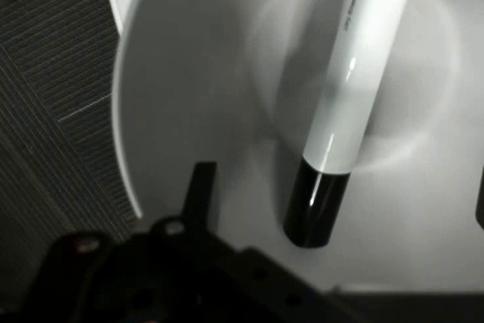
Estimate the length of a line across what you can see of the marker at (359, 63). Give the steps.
True size ≈ 1.9 cm
Edges: (332, 54), (383, 71)
Apparent size = √((383 − 332)² + (71 − 54)²) = 54 px
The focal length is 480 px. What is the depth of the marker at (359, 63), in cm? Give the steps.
Depth = focal length × true size ÷ apparent size = 480 × 1.9 ÷ 54 = 16.9 cm
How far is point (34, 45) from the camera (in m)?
0.897
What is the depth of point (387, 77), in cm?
20.5
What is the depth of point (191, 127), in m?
0.169
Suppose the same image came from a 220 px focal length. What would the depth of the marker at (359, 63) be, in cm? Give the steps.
Depth = focal length × true size ÷ apparent size = 220 × 1.9 ÷ 54 = 7.7 cm
